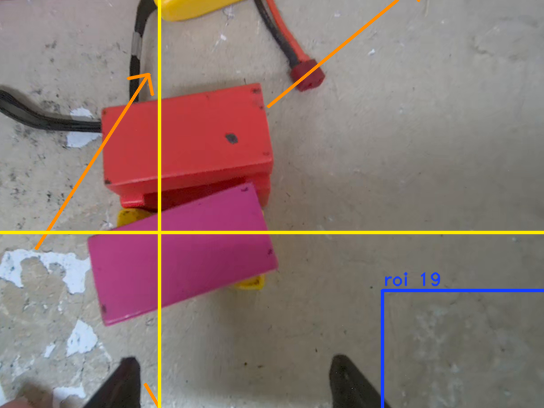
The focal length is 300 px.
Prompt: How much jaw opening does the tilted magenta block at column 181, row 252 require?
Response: Around 1.1 inches, I'd say.

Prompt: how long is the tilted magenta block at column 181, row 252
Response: Approximately 2.4 inches.

